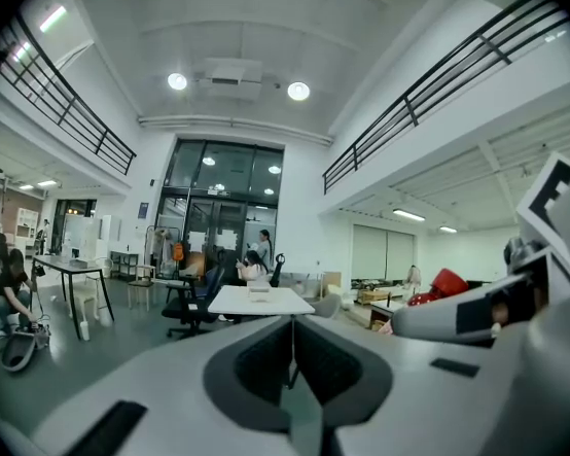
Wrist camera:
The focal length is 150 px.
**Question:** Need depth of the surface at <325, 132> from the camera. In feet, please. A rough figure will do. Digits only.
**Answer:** 15

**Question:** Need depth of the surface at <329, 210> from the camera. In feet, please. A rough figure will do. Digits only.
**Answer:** 13

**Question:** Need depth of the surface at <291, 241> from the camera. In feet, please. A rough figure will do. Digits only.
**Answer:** 14

